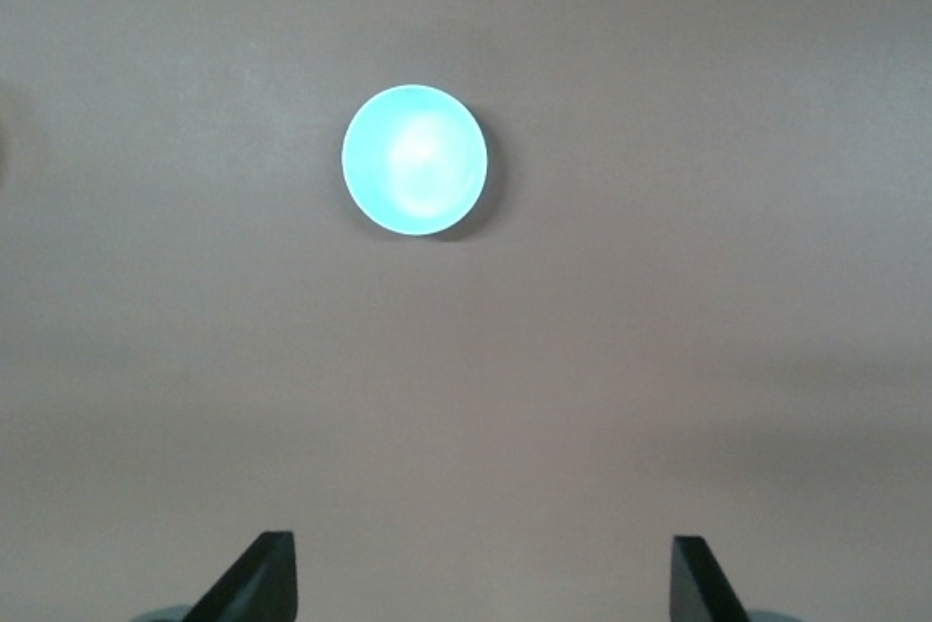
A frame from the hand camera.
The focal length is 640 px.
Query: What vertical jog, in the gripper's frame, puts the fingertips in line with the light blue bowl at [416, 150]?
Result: Up 15.8 centimetres
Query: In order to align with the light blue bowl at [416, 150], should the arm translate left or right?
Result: Left
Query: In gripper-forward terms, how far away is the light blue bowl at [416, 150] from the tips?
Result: 41.0 centimetres
